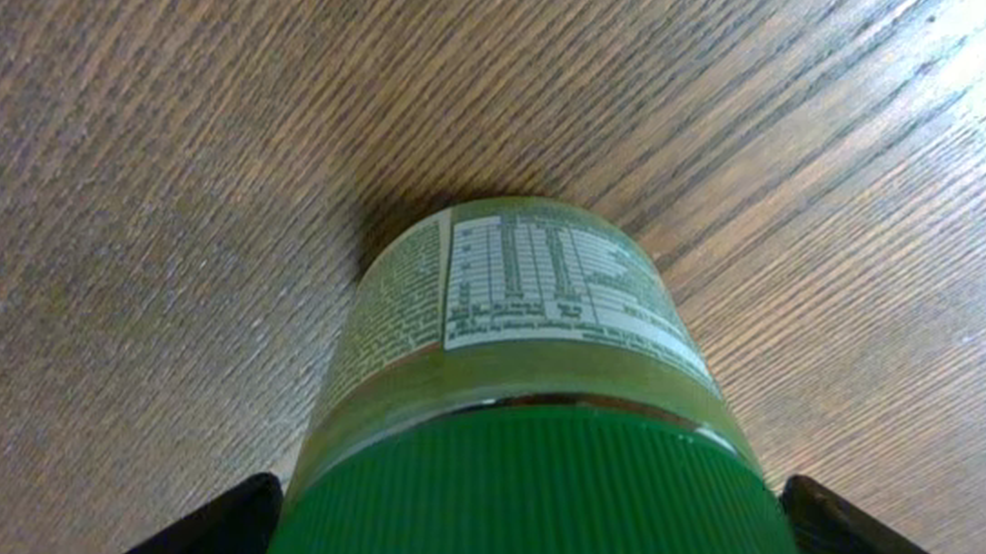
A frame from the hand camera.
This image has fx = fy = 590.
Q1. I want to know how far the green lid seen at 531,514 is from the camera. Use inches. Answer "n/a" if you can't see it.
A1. around 2.1 inches

